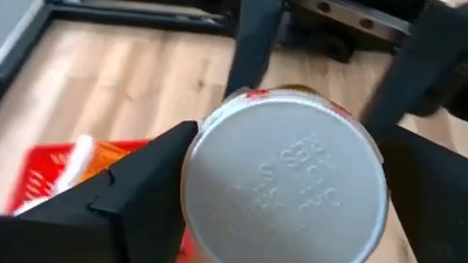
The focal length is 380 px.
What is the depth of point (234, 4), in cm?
16.8
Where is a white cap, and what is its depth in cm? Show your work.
Location: (283, 180)
Opposite edges: (180, 187), (386, 187)
Apparent size = 386 - 180 = 206 px
Actual size: about 4.4 cm
Depth = focal length * actual size / apparent size = 380 * 4.4 / 206 = 8.1 cm
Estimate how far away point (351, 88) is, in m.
0.496
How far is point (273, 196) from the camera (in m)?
0.081
